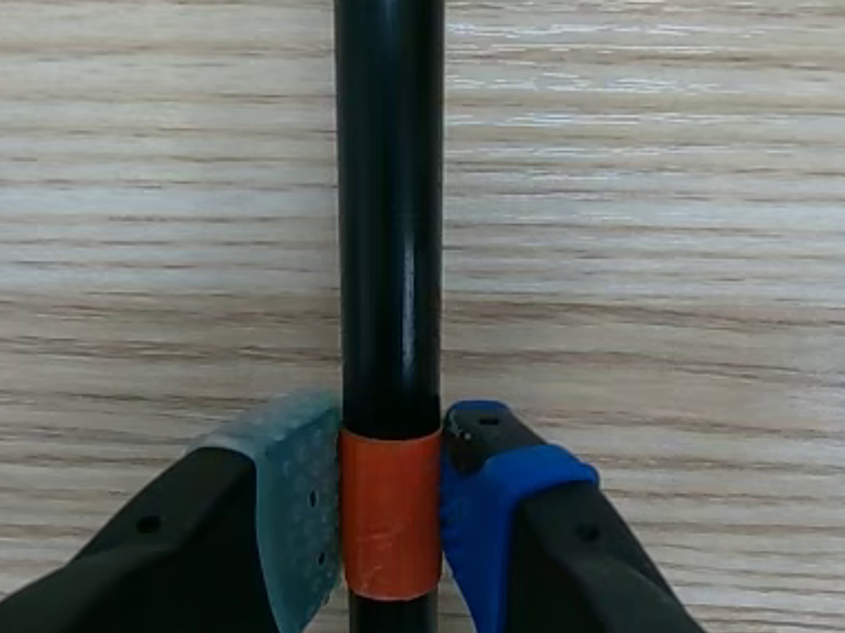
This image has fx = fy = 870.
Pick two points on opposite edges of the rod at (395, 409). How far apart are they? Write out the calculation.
Physical span ≈ 1.2 cm
Opposite edges: (343, 409), (441, 409)
Span in the image = 441 − 343 = 98 px
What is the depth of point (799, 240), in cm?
11.8
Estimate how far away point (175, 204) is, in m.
0.114
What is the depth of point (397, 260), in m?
0.097
